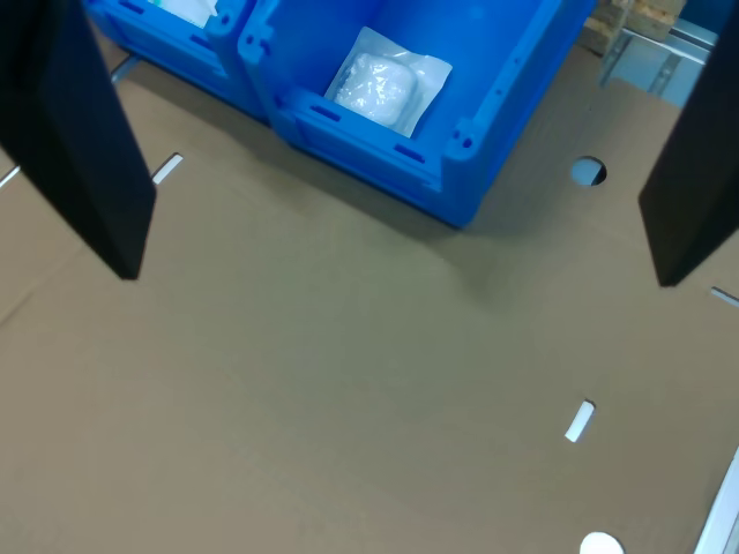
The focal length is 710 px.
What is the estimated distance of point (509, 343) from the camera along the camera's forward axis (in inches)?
17.27

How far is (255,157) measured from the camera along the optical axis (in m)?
0.50

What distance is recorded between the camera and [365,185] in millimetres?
489

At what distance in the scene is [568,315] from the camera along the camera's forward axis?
1.467 ft

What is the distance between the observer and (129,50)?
52.8cm

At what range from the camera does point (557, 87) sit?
52.9 cm

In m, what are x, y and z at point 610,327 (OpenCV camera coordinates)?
(0.147, 0.032, 0.444)

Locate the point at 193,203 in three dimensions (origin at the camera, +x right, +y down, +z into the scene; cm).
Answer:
(-12.1, -4.8, 48.1)

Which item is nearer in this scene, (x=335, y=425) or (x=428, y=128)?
(x=335, y=425)

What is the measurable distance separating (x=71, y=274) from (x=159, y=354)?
0.08 metres

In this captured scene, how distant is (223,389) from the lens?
423 mm

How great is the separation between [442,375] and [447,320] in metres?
0.04

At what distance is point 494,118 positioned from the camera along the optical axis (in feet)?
1.22

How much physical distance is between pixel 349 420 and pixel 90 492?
0.15 metres

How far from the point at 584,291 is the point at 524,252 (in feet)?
0.15

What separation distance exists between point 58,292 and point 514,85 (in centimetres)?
30.2

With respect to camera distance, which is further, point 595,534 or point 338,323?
point 338,323

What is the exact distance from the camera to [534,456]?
16.06 inches

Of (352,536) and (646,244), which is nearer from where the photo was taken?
(352,536)

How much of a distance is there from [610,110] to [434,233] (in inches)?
6.55

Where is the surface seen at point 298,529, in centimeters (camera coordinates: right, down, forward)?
(-4.0, 13.8, 38.9)
